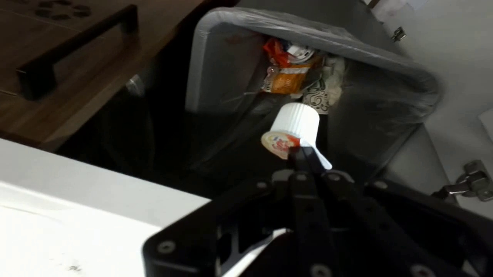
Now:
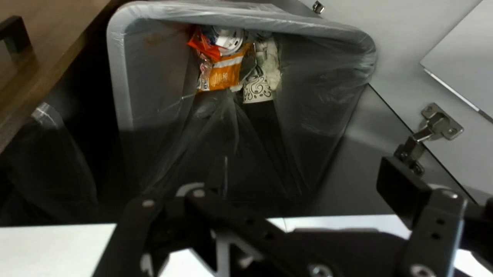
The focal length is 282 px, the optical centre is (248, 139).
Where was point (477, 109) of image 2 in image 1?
out of view
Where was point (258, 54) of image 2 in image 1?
[325, 68]
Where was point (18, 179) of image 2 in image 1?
[102, 128]
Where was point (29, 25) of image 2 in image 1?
[141, 12]
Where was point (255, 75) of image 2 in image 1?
[317, 88]
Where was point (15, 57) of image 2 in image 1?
[125, 37]
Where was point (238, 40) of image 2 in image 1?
[309, 52]
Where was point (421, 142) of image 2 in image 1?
[453, 195]
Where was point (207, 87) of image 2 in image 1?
[269, 89]
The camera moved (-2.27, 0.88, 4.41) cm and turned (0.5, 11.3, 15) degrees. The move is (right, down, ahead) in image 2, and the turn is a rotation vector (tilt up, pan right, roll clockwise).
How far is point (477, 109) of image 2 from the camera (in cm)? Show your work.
Same point in image 1: out of view, so can't triangulate
Depth by eye: about 31.4 cm
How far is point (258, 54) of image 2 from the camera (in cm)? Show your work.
Same point in image 1: (325, 68)
Lens distortion: small
Corrected for the turn = (325, 68) rotated by (-0.5, -11.3, -15) degrees = (248, 63)
Shift in x = 248 - 258 = -10 px
Pixels from centre = 248 - 248 = 0 px
Depth = (focal length * move right - pixels from centre * move ahead) / shift = (282 * (-2.27) - 0 * 4.41) / (-10) = (-640.14 - 0) / (-10) = -640.14 / (-10) = 64.0 cm
